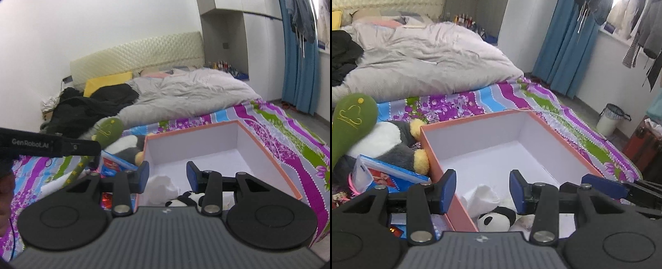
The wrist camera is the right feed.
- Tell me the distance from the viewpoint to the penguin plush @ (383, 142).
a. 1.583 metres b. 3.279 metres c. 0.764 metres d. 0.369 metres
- d. 0.369 metres
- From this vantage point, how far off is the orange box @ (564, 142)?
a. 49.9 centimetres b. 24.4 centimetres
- a. 49.9 centimetres
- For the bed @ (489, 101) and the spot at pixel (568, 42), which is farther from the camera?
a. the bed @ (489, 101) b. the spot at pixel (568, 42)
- b. the spot at pixel (568, 42)
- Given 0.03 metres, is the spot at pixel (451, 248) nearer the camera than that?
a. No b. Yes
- a. No
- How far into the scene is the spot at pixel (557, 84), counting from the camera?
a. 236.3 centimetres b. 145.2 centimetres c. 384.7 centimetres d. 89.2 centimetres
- a. 236.3 centimetres
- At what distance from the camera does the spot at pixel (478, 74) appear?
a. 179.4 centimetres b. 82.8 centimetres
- b. 82.8 centimetres
